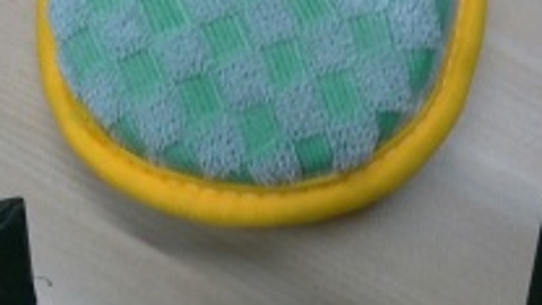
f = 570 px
* **the spot at (105, 35) depth estimate:** 5.3 inches
* **the spot at (282, 95) depth estimate:** 5.1 inches
* **the spot at (347, 259) depth estimate:** 5.9 inches
* **the spot at (14, 142) depth estimate:** 6.3 inches
